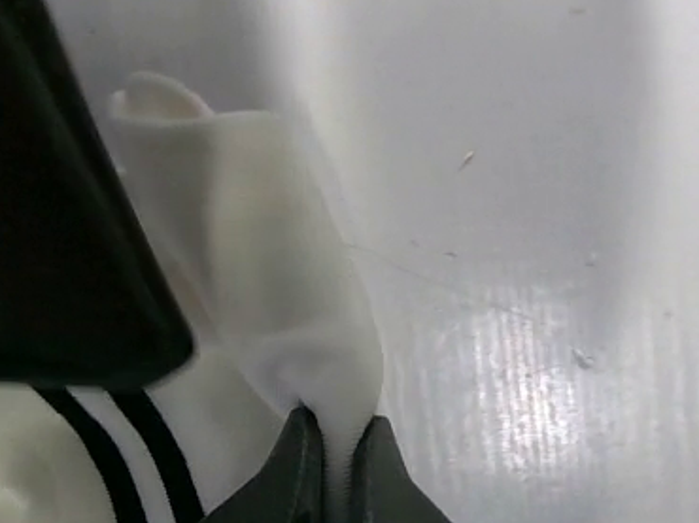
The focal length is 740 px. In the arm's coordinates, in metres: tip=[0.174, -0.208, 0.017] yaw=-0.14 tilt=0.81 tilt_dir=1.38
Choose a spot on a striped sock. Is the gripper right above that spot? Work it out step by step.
Striped sock: pixel (267, 282)
Going straight down, the gripper lands at: (349, 420)
Offset right in the image ≈ -0.016 m
Offset up in the image ≈ 0.029 m
Image right, in the arm's axes = (cos(yaw), sin(yaw)) = (cos(-0.14), sin(-0.14)) = (0.990, -0.140)
Image up, in the arm's axes = (-sin(yaw), cos(yaw)) = (0.140, 0.990)
Move = offset right · image right + offset up · image up = -0.016 · (0.990, -0.140) + 0.029 · (0.140, 0.990) = (-0.012, 0.031) m
Target = tip + move = (0.174, -0.208) + (-0.012, 0.031) = (0.162, -0.177) m
Length of the move = √((-0.012)² + 0.031²) = 0.033 m
Lined up (within 0.02 m)? 0.033 ≥ 0.02, so no
